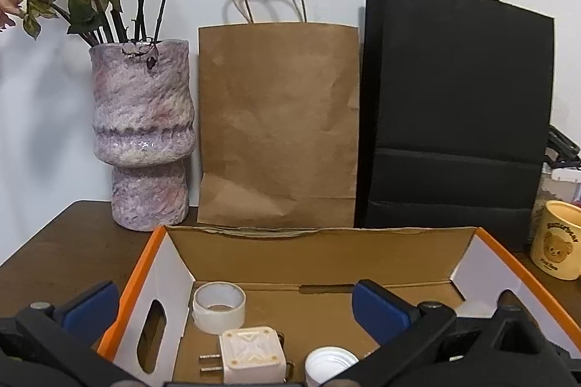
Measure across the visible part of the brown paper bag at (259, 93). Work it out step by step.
Real size: about 20.5 cm
Opposite edges: (199, 93), (358, 94)
Size in the image = sqrt((358 - 199)^2 + (94 - 93)^2) = 159 px
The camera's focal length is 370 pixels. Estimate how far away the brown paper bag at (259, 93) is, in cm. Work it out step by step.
Depth = focal length * real size / size in the image = 370 * 20.5 / 159 = 47.7 cm
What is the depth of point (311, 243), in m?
0.340
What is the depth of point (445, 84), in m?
0.358
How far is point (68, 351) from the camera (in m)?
0.070
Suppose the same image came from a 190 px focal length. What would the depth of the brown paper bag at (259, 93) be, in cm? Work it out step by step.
Depth = focal length * real size / size in the image = 190 * 20.5 / 159 = 24.5 cm
